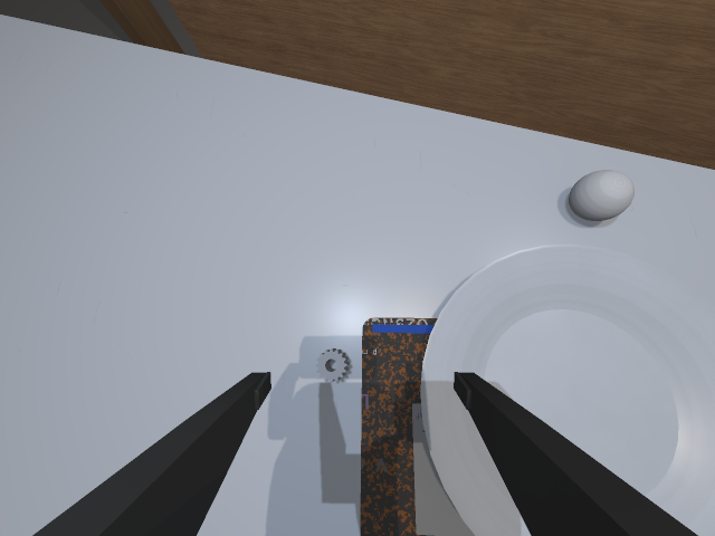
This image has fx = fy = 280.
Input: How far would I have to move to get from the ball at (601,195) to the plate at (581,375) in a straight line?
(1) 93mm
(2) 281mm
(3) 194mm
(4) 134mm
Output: (4) 134mm
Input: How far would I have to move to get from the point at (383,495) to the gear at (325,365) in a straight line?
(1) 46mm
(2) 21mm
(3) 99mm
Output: (3) 99mm
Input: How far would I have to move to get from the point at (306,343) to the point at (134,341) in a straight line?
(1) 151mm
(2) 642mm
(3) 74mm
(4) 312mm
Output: (1) 151mm
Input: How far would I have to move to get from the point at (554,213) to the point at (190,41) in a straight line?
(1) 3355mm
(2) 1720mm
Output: (2) 1720mm
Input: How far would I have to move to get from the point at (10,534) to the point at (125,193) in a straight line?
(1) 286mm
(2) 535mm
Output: (1) 286mm
